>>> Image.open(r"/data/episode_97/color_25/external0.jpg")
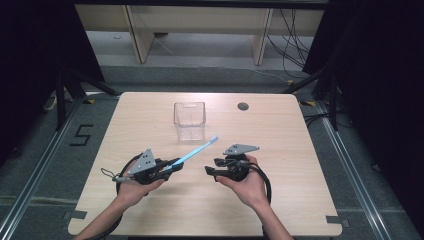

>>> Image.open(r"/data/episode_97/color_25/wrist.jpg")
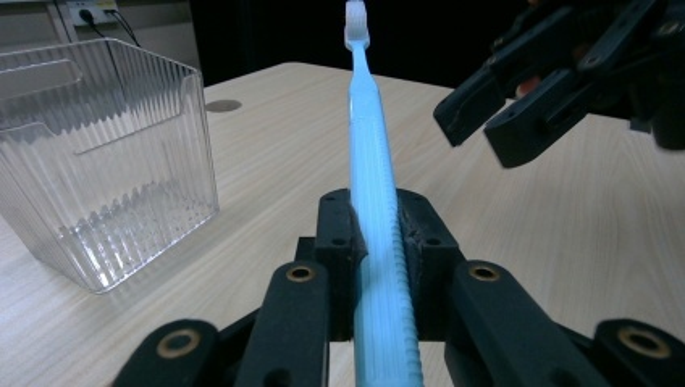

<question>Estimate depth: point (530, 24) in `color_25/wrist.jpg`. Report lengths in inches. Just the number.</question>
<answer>7.7</answer>
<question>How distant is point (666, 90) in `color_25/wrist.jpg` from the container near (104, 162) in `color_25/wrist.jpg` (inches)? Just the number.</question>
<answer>10.4</answer>
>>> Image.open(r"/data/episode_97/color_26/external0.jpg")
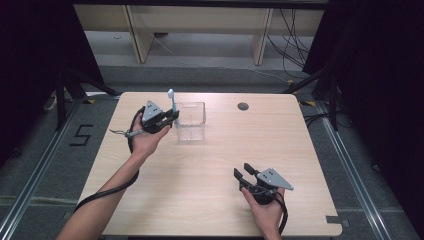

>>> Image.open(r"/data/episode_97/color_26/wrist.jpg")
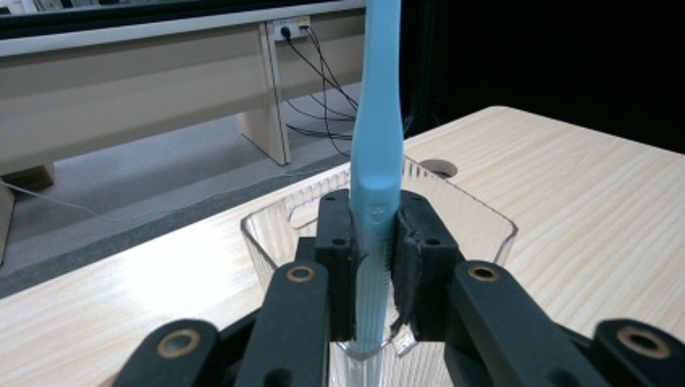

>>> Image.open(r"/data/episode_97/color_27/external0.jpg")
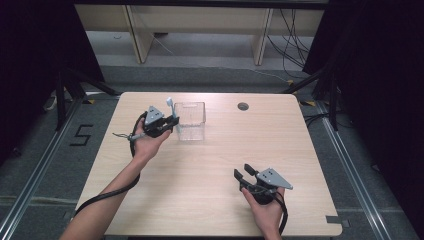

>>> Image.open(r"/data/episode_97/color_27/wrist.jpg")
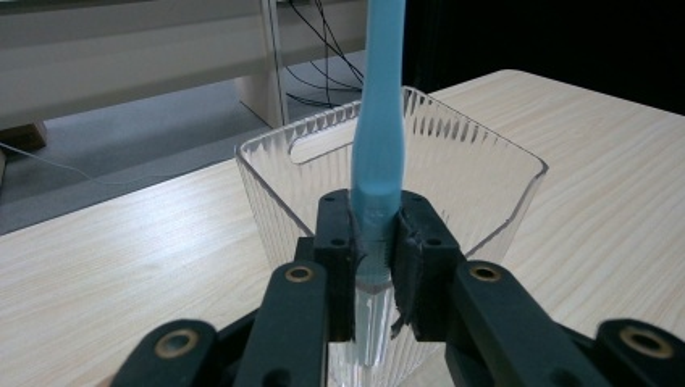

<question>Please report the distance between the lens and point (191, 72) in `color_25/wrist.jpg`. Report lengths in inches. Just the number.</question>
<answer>8.5</answer>
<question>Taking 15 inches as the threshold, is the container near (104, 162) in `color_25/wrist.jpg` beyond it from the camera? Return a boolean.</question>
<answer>False</answer>
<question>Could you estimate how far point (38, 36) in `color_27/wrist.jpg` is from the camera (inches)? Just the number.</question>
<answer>43.1</answer>
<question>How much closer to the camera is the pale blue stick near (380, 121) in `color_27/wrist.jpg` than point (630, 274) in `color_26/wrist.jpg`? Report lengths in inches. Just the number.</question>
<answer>7.7</answer>
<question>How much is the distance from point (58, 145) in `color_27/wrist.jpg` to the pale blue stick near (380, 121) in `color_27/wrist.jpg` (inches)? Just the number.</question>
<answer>85.0</answer>
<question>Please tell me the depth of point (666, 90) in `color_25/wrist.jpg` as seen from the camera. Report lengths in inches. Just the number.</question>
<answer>5.9</answer>
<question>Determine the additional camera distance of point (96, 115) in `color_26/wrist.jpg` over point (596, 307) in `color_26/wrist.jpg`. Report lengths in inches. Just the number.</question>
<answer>39.7</answer>
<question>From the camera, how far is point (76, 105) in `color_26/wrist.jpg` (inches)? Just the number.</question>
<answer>47.9</answer>
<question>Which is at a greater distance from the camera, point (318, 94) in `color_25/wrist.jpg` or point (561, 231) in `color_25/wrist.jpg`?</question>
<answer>point (318, 94) in `color_25/wrist.jpg`</answer>
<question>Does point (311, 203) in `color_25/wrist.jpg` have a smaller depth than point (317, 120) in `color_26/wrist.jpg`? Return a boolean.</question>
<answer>True</answer>
